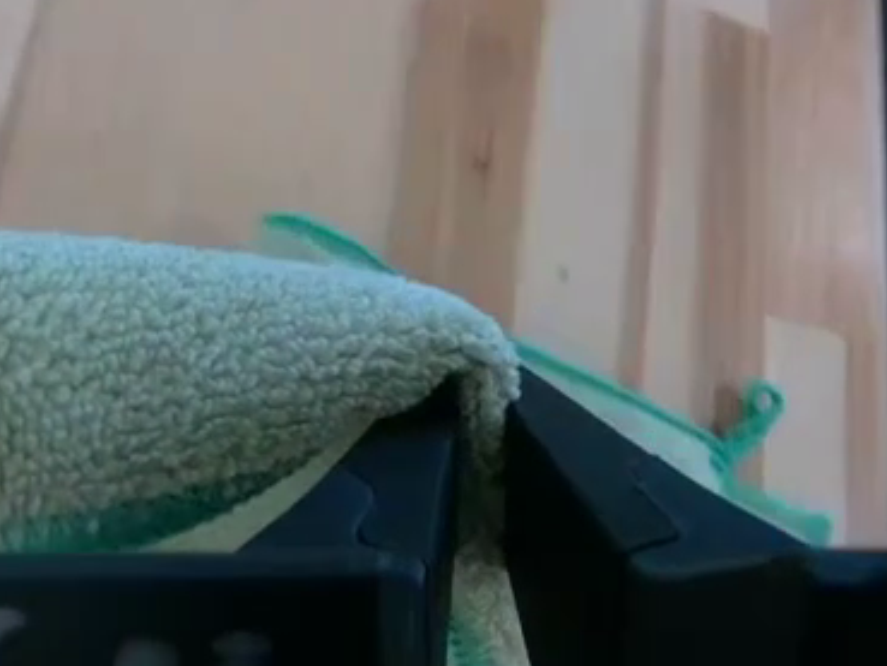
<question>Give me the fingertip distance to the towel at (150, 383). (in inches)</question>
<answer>About 1.8 inches.</answer>
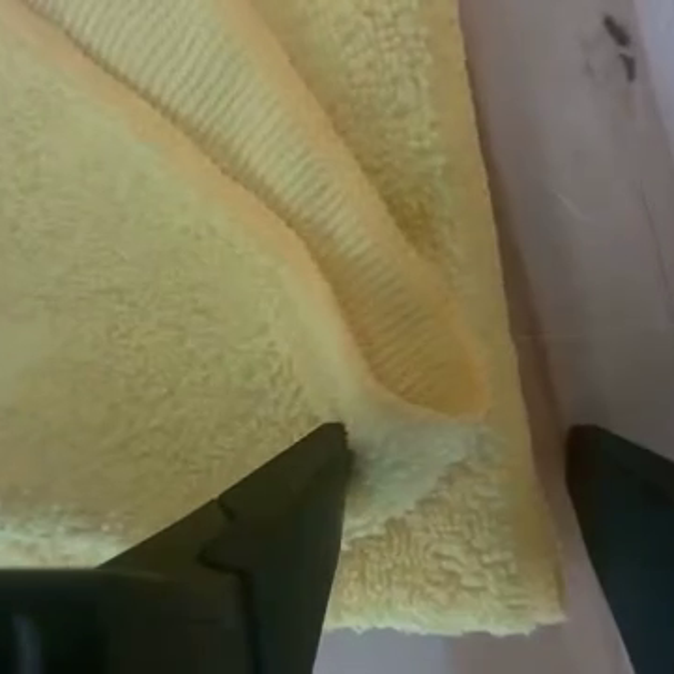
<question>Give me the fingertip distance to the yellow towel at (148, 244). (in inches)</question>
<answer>About 2.7 inches.</answer>
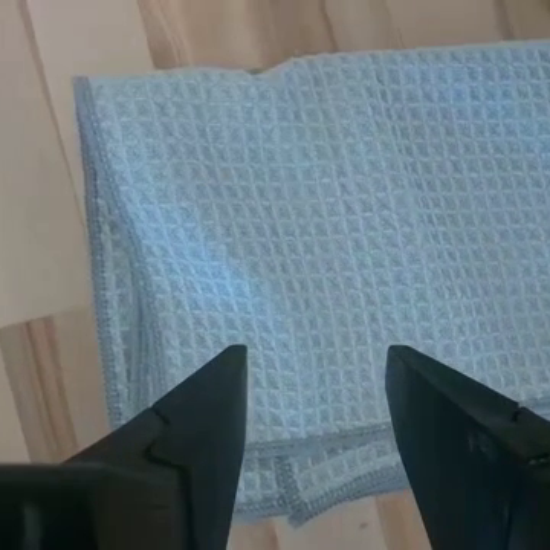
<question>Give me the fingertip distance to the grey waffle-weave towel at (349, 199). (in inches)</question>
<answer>About 4.4 inches.</answer>
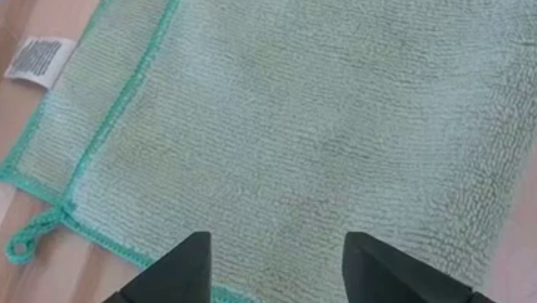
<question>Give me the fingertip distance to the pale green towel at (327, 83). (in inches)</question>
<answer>About 3.9 inches.</answer>
